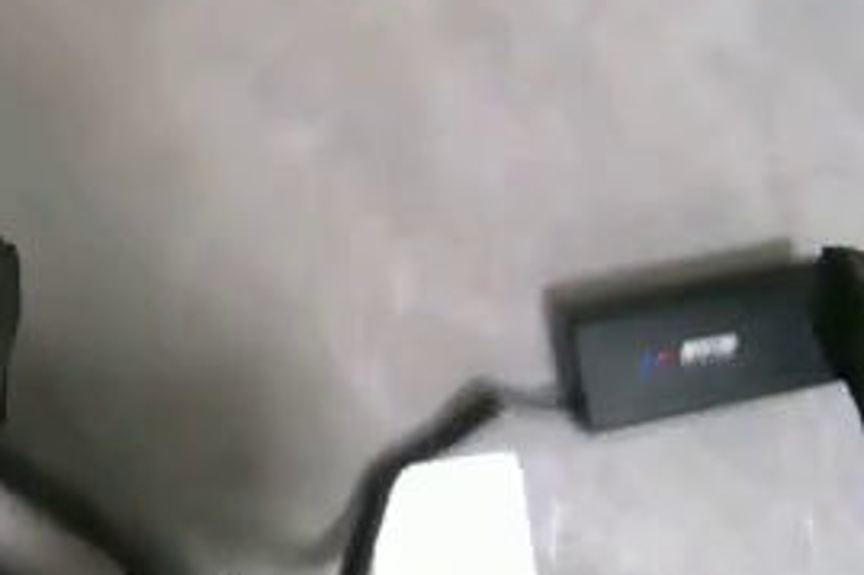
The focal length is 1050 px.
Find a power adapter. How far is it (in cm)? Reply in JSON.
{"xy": [682, 338], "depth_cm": 75.8}
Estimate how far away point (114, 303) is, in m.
0.770
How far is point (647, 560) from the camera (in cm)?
79.1
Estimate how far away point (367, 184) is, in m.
0.776
